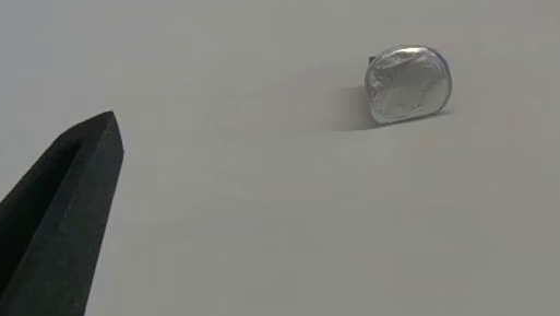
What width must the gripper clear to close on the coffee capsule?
3.5 centimeters

